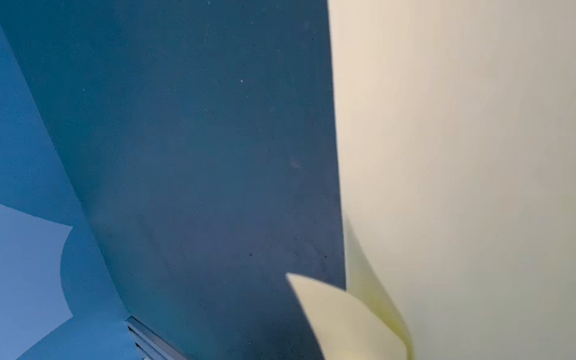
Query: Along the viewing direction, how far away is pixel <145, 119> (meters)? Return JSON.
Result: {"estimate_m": 0.310}
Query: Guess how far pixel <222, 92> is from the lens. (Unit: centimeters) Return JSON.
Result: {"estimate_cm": 20.5}
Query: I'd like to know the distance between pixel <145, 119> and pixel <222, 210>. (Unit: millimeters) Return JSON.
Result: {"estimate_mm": 97}
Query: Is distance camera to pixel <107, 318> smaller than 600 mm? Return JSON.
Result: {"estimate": false}
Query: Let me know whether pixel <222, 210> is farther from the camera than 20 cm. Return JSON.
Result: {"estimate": true}
